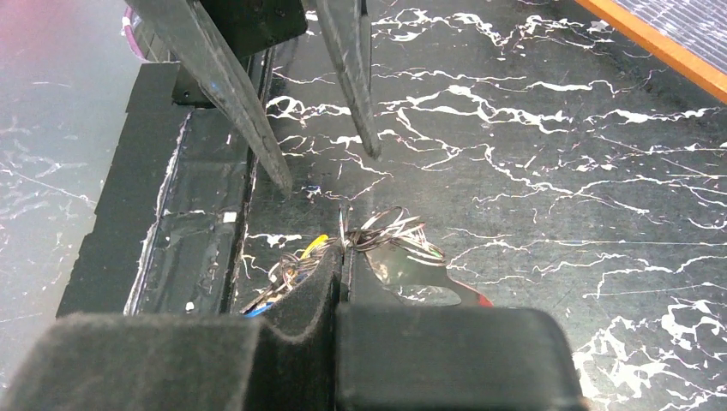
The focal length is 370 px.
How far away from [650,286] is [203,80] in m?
0.322

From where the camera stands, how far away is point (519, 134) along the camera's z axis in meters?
0.335

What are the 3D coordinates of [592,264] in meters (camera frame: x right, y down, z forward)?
(0.174, 0.042, 0.281)

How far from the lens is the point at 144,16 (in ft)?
0.388

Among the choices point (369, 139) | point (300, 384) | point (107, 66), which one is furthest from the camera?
point (107, 66)

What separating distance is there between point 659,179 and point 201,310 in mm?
387

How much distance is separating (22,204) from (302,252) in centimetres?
24.0

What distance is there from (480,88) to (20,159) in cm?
42.6

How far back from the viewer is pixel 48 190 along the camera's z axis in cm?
31.2

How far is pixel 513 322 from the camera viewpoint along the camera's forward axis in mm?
33

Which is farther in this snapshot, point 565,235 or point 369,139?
point 565,235

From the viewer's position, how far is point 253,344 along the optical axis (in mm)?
34

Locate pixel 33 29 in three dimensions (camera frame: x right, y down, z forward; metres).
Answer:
(-0.360, -0.196, 0.401)

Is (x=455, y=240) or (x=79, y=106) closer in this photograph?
(x=455, y=240)

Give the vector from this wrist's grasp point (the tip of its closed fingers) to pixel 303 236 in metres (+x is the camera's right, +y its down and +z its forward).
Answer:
(-0.040, 0.004, 0.144)

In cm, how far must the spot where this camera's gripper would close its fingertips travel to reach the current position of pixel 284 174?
4.0

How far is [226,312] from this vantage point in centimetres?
27.0

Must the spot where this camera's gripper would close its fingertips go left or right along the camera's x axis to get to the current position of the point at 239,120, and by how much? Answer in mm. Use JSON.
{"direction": "left", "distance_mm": 38}

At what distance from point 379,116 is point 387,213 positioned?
0.330ft

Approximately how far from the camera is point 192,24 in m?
0.123

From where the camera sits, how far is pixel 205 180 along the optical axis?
12.55 inches

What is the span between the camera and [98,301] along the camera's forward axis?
0.885ft

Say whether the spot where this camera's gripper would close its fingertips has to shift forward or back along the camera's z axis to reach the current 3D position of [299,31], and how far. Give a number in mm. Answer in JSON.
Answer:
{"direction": "forward", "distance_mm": 33}

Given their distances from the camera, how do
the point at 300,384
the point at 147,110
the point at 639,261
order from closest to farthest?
the point at 300,384 < the point at 639,261 < the point at 147,110

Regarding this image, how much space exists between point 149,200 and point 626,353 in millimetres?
378

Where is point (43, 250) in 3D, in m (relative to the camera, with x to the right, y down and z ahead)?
(-0.252, 0.032, 0.288)
